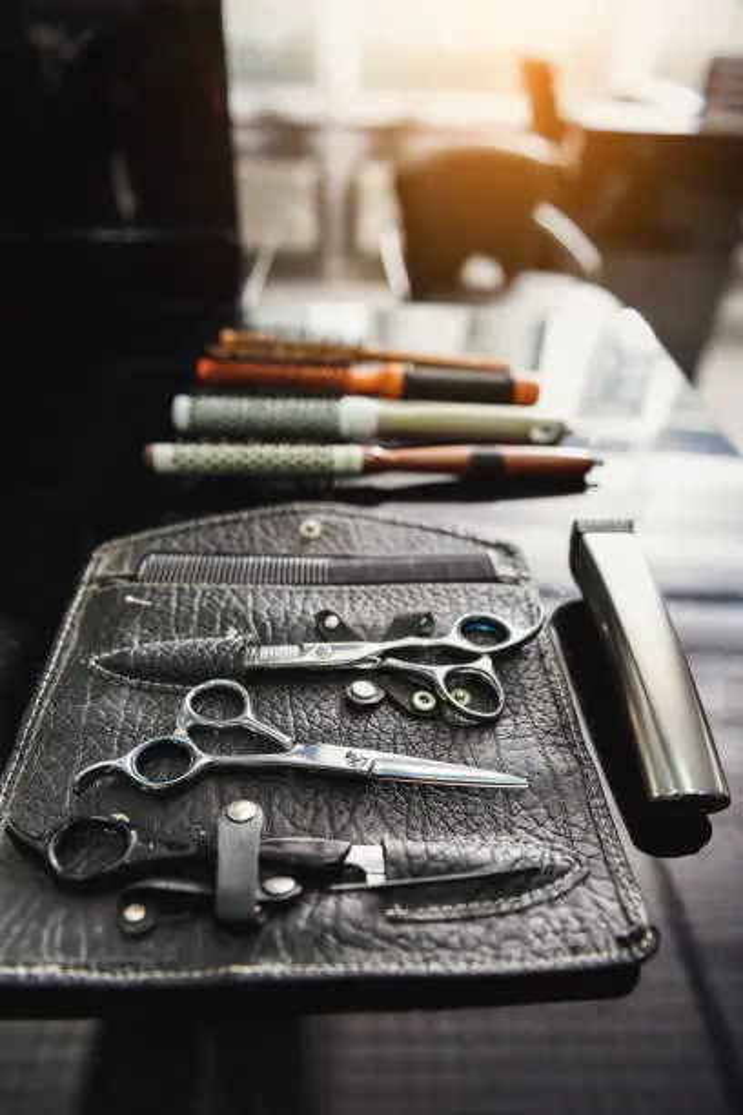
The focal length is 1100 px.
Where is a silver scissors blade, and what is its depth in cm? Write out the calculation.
Pixel: (392, 766)
Edge pixels: (261, 758), (527, 784)
Size in the image = √((527 − 261)² + (784 − 758)²) = 267 px
Actual size ≈ 10.6 cm
Depth = focal length × actual size ÷ size in the image = 1100 × 10.6 ÷ 267 = 43.7 cm
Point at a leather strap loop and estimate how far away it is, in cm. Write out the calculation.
Pixel: (239, 866)
Edge pixels: (237, 928), (241, 800)
Size in the image = √((241 − 237)² + (928 − 800)²) = 128 px
Actual size ≈ 4.5 cm
Depth = focal length × actual size ÷ size in the image = 1100 × 4.5 ÷ 128 = 38.7 cm
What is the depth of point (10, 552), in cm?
58.2
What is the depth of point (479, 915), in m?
0.393
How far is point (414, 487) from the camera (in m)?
0.644
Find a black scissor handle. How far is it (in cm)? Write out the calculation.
Pixel: (108, 849)
Edge pixels: (13, 838), (208, 853)
Size in the image = √((208 − 13)² + (853 − 838)²) = 196 px
Actual size ≈ 7.2 cm
Depth = focal length × actual size ÷ size in the image = 1100 × 7.2 ÷ 196 = 40.4 cm
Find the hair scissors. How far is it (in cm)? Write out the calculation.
Pixel: (301, 756)
Edge pixels: (86, 767), (523, 778)
Size in the image = √((523 − 86)² + (778 − 767)²) = 437 px
Actual size ≈ 17.4 cm
Depth = focal length × actual size ÷ size in the image = 1100 × 17.4 ÷ 437 = 43.8 cm
